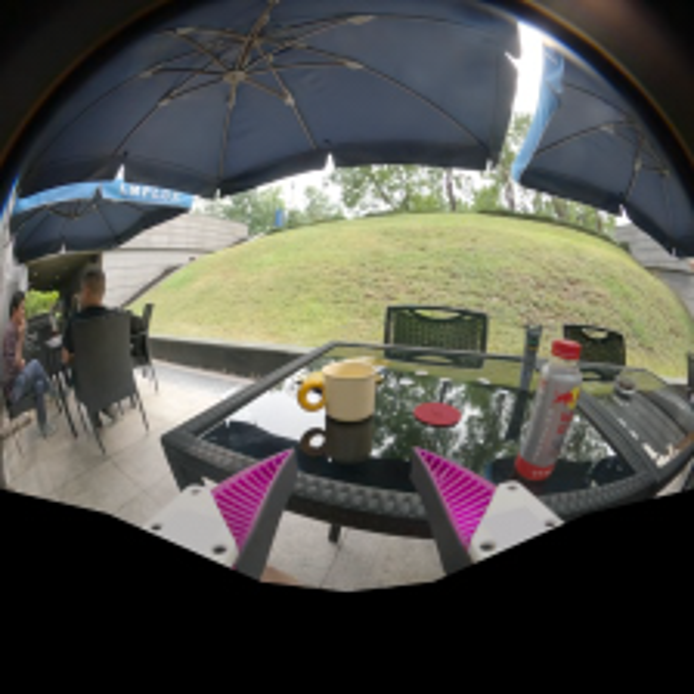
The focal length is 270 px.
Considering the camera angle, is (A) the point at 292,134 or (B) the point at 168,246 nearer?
(A) the point at 292,134

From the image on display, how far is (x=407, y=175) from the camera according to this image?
3867mm

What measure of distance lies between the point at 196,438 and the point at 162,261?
608.8 cm

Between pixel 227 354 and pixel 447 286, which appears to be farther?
pixel 447 286

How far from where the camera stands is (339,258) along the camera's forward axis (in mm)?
4120

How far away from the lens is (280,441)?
37.9 cm

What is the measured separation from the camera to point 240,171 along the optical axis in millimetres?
1992

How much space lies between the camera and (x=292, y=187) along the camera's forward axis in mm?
4555

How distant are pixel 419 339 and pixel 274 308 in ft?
10.04

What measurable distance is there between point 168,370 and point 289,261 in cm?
262.3

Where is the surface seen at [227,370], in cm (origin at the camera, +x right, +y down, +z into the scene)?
(-139.1, 27.6, 293.2)

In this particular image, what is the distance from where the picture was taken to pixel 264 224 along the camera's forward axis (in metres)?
4.98

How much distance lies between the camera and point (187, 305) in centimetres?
449.1

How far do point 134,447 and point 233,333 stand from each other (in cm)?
266.6

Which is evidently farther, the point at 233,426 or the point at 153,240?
the point at 153,240

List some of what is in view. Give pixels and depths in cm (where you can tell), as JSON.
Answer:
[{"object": "clear bottle", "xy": [553, 413]}, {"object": "big dark umbrella", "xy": [295, 79]}, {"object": "grassy slope", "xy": [404, 274], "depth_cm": 366.7}, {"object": "cream mug", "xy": [348, 388], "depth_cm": 42.3}, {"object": "dark glass table", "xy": [395, 460]}, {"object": "small red cup", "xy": [441, 413], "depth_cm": 46.8}]

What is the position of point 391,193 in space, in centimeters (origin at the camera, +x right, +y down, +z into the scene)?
(75.8, -260.9, 406.5)

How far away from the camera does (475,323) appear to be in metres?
1.12
